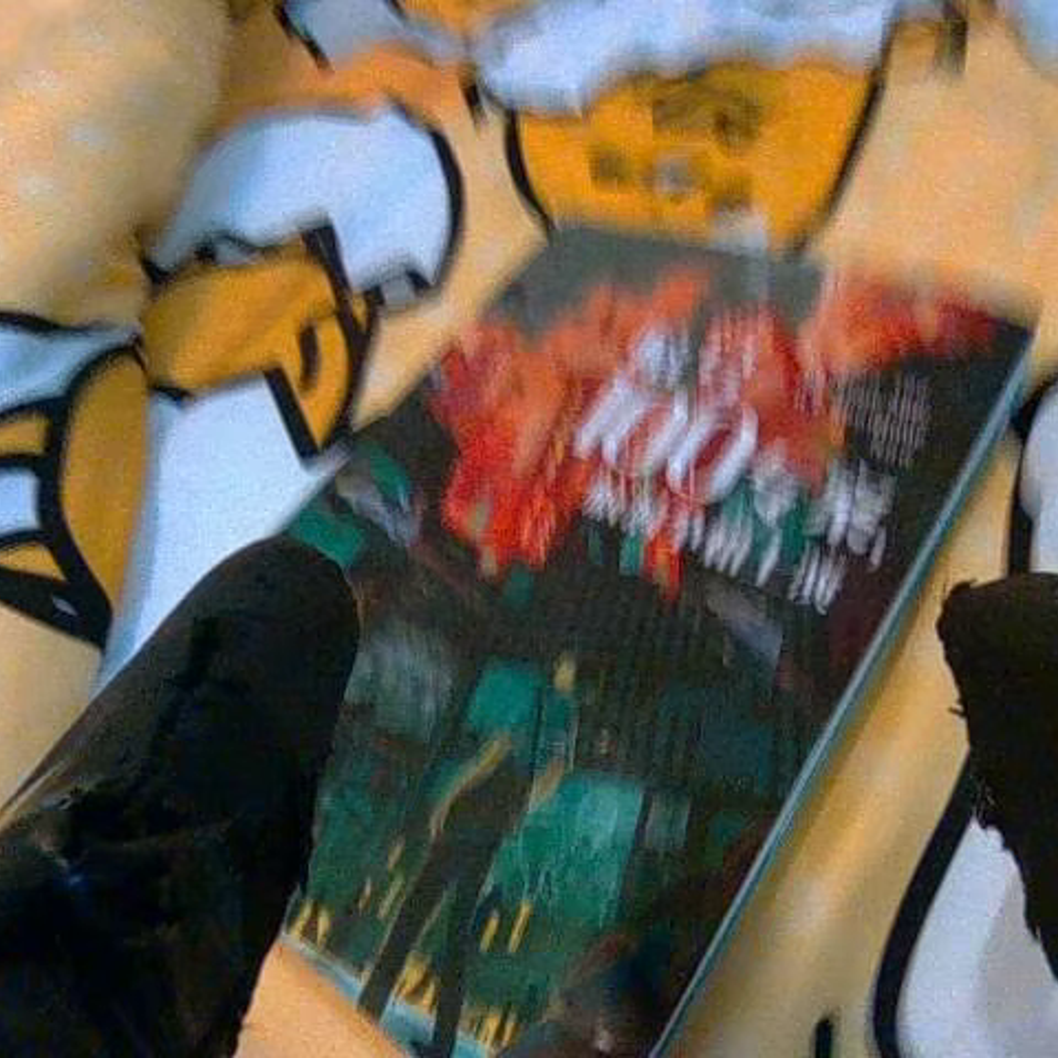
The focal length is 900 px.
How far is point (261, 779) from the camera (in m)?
0.07
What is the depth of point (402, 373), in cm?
25.2
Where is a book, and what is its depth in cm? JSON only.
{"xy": [633, 541], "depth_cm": 19.8}
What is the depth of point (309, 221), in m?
0.30
